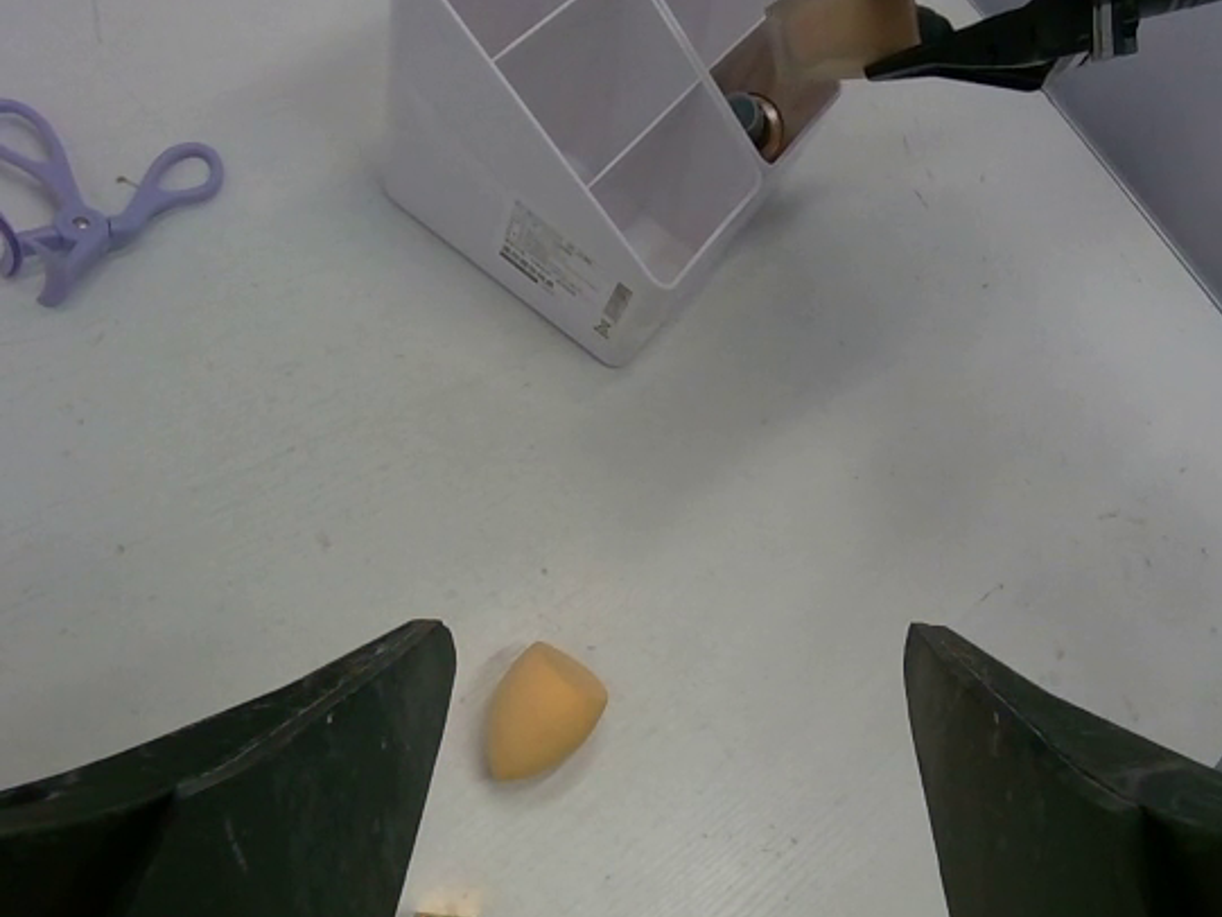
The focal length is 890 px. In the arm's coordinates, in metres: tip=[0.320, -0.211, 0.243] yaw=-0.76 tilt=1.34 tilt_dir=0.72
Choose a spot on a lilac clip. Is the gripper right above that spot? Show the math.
Lilac clip: at (82, 236)
Going straight down, the gripper lands at: (472, 815)
Offset right in the picture ≈ -0.181 m
Offset up in the picture ≈ 0.206 m
Picture right, in the arm's axes = (cos(yaw), sin(yaw)) = (cos(-0.76), sin(-0.76)) = (0.725, -0.689)
Picture up, in the arm's axes = (-sin(yaw), cos(yaw)) = (0.689, 0.725)
Move = offset right * picture right + offset up * picture up = -0.181 * (0.725, -0.689) + 0.206 * (0.689, 0.725) = (0.011, 0.274) m
Target = tip + move = (0.320, -0.211) + (0.011, 0.274) = (0.331, 0.063) m
Distance to move = sqrt(0.011^2 + 0.274^2) = 0.274 m
Lined up (within 0.02 m)? 0.274 >= 0.02, so no
